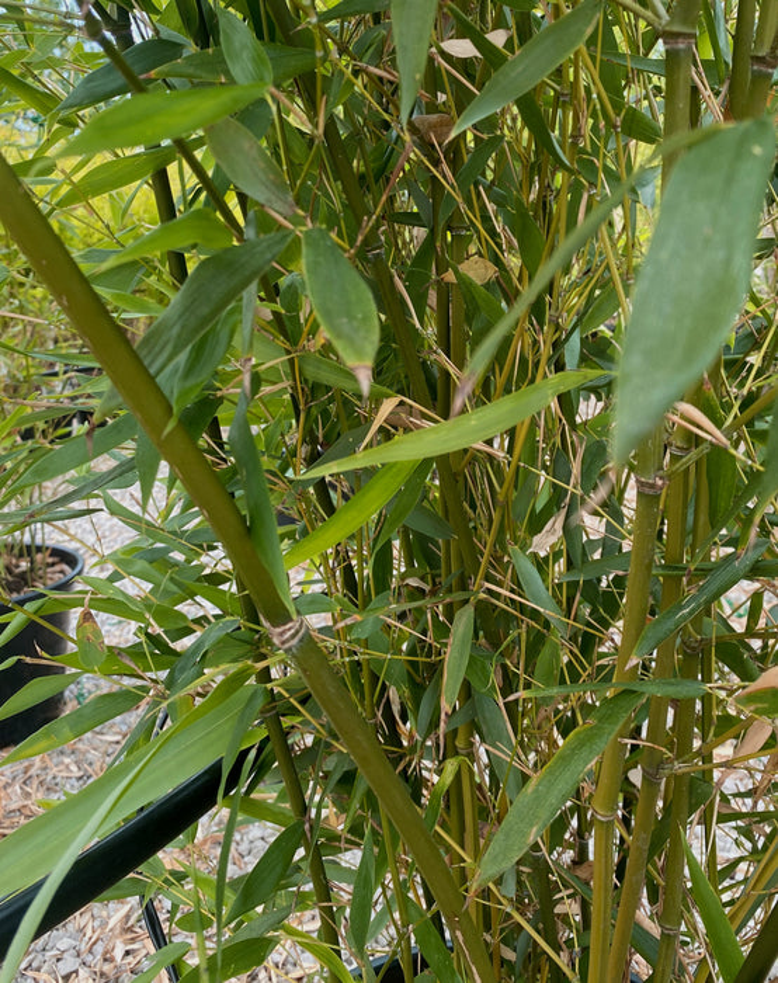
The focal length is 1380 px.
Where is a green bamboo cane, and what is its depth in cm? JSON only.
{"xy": [684, 751], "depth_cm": 99.5}
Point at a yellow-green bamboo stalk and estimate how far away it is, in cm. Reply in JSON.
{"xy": [622, 671], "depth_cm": 88.5}
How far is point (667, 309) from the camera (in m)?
0.566
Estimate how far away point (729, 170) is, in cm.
58.6
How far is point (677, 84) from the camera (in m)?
0.741
